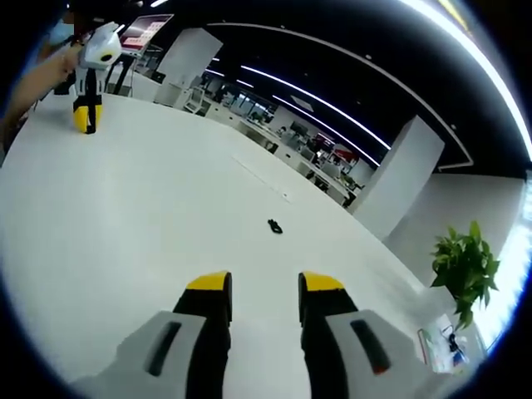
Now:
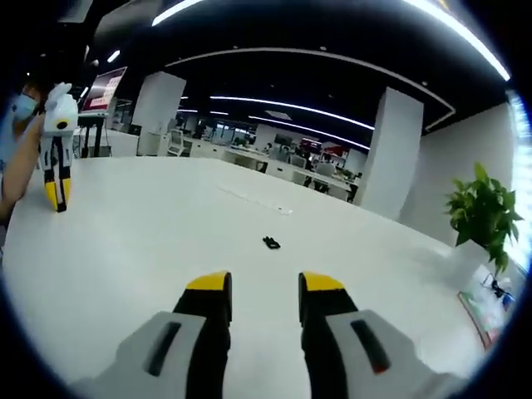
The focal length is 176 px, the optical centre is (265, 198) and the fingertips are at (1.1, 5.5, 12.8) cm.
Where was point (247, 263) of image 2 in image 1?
[249, 248]
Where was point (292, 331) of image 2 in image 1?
[290, 330]
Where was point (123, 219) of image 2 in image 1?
[137, 167]
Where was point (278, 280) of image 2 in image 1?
[279, 269]
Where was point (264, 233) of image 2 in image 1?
[269, 215]
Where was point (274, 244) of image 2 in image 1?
[277, 229]
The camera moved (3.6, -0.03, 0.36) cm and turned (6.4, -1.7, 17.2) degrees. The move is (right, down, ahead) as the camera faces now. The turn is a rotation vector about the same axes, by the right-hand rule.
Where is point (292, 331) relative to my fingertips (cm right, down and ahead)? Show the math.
Same point in image 1: (290, 330)
Lens distortion: too large to triangulate
Estimated depth ≈ 13.4 cm
Right of the camera ≈ 2.6 cm
Down from the camera ≈ 13.0 cm
From the fingertips = (right, down, depth) − fingertips = (2.6, 13.0, 13.4) − (1.1, 5.5, 12.8) = (1.5, 7.5, 0.6) cm
Would the fingertips close on that exact spot? no
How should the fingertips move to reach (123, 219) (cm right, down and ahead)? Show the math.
Same point in image 1: (137, 167)
Lens distortion: too large to triangulate
Estimated depth ≈ 21.3 cm
Right of the camera ≈ -22.9 cm
Down from the camera ≈ 3.5 cm
From the fingertips = (right, down, depth) − fingertips = (-22.9, 3.5, 21.3) − (1.1, 5.5, 12.8) = (-24.0, -2.0, 8.5) cm
Would the fingertips close on that exact spot? no
